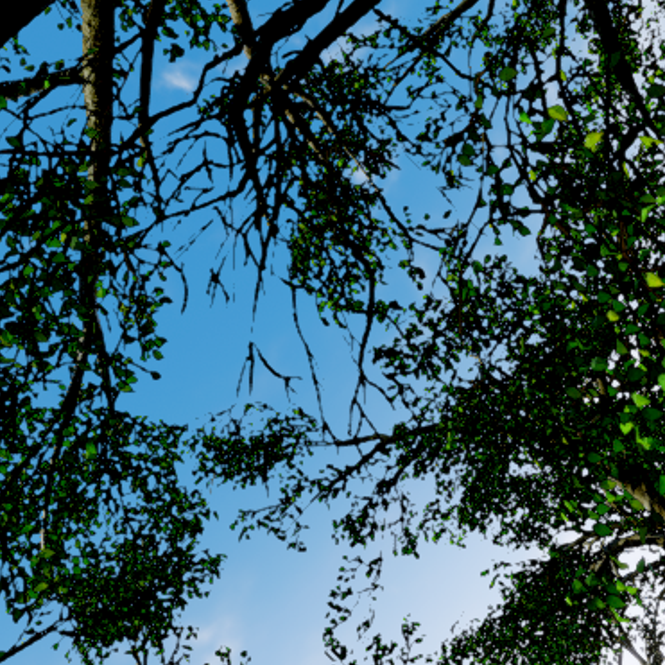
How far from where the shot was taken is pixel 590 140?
334cm

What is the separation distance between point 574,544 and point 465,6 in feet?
85.5

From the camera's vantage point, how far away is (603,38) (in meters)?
3.31

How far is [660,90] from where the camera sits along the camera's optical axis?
319 cm

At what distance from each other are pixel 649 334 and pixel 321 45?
120 inches

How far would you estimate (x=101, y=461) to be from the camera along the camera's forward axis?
10267 millimetres

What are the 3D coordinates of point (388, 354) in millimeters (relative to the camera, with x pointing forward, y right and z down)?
(3351, 338, 97)

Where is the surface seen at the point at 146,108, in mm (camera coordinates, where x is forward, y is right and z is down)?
(5206, -1704, -2103)

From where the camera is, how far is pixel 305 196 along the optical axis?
28.3 feet

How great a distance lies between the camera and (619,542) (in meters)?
14.1

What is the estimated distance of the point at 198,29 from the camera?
23.5ft

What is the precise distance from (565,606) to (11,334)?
481 inches

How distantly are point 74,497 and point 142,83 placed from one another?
828cm

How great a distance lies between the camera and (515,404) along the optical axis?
10.6 metres

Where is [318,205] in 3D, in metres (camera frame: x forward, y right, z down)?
(8.08, -0.17, -1.87)

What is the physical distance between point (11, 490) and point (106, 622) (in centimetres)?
689

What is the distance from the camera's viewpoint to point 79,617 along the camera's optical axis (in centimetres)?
1319
